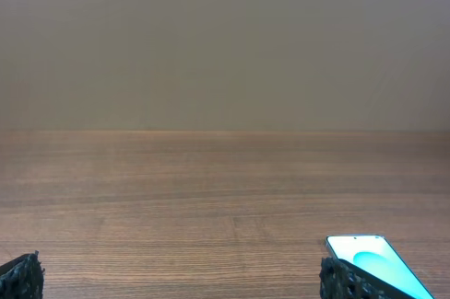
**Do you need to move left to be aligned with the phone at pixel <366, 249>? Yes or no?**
No

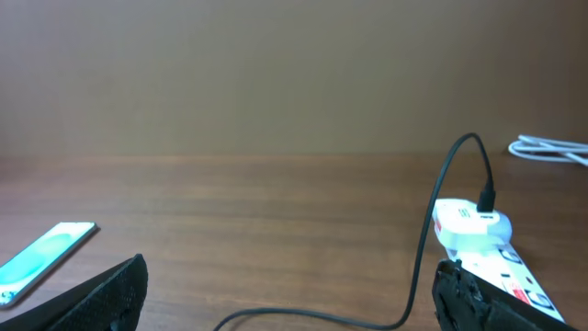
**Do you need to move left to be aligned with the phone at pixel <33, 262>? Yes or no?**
Yes

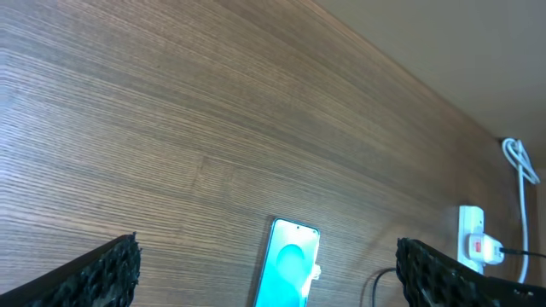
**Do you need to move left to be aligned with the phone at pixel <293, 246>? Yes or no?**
No

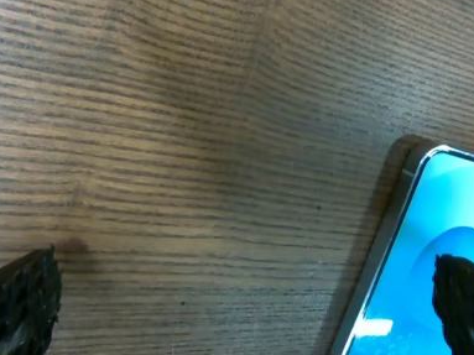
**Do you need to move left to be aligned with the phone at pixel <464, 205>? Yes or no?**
No

